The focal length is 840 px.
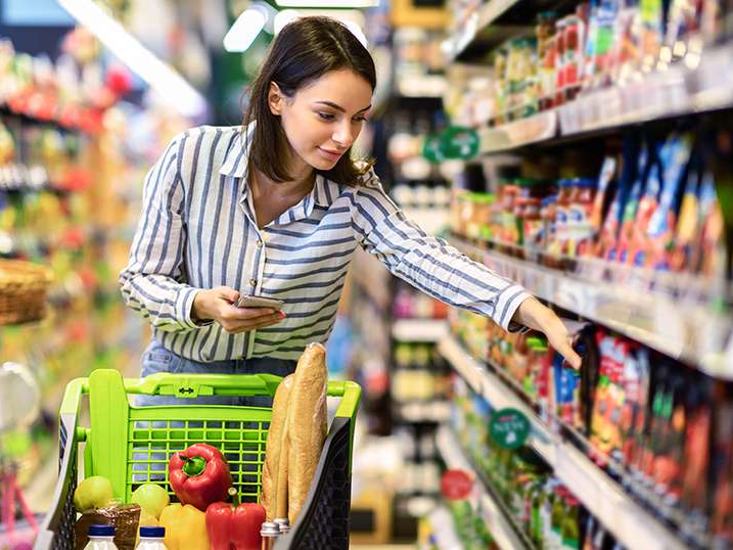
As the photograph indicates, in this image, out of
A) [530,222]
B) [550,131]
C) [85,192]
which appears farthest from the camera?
[85,192]

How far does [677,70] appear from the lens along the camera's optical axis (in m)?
1.35

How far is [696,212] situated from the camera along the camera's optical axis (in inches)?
62.3

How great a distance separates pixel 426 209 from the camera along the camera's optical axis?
16.6 ft

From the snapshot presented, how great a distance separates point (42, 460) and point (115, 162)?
3.26 meters

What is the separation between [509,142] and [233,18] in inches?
582

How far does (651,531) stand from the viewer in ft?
4.88

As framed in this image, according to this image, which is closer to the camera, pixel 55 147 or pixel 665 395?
pixel 665 395

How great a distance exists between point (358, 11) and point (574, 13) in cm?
877

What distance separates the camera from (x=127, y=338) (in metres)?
8.42

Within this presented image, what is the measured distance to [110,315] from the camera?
733cm

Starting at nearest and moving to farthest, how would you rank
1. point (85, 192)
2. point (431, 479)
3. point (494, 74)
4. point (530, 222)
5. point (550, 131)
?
point (550, 131), point (530, 222), point (494, 74), point (431, 479), point (85, 192)

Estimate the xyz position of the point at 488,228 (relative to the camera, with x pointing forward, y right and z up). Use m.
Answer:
(3.07, 0.44, 0.17)

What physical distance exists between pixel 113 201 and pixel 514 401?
570cm

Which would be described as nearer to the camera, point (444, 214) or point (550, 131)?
point (550, 131)

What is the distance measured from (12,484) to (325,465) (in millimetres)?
1434

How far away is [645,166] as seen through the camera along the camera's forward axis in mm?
1958

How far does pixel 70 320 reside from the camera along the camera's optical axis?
5.69 metres

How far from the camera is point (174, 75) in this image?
30.8ft

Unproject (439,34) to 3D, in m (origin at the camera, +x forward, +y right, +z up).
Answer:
(5.08, 0.44, 1.45)

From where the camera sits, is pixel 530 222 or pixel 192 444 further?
pixel 530 222

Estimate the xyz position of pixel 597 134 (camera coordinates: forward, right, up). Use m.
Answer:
(2.18, 0.60, 0.36)

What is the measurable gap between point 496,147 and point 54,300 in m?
3.56
